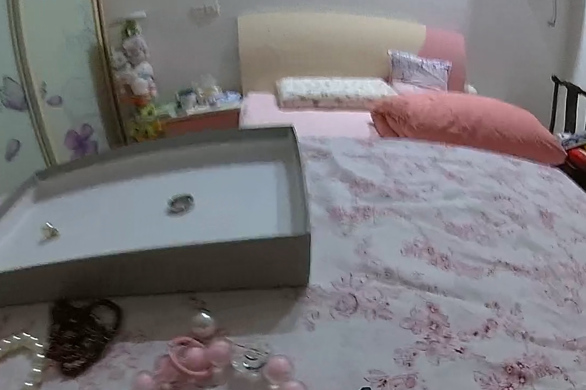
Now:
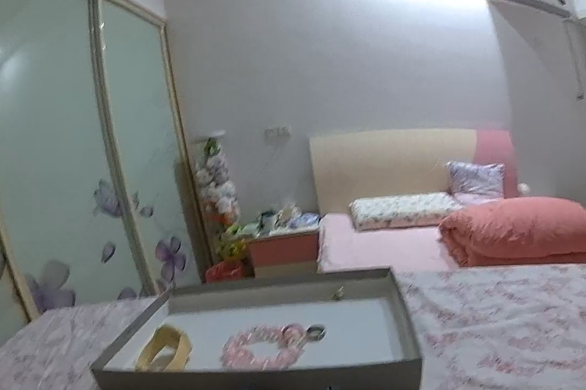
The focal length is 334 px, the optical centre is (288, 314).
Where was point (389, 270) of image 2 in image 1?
[291, 129]
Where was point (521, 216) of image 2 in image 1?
[465, 111]
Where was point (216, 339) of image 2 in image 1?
[71, 223]
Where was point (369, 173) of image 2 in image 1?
[300, 54]
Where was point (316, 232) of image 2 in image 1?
[237, 111]
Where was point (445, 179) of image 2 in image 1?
[385, 68]
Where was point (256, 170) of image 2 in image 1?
[176, 49]
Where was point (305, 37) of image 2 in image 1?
out of view
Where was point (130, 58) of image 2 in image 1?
out of view
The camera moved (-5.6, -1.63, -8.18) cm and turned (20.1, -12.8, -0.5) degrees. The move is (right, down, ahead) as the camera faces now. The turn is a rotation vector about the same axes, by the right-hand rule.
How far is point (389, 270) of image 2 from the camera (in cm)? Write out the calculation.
In image 1: (291, 129)
Lens distortion: too large to triangulate
Depth by eye: about 42.3 cm
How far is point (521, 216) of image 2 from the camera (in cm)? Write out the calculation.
In image 1: (465, 111)
Lens distortion: too large to triangulate
Depth by eye: about 99.2 cm
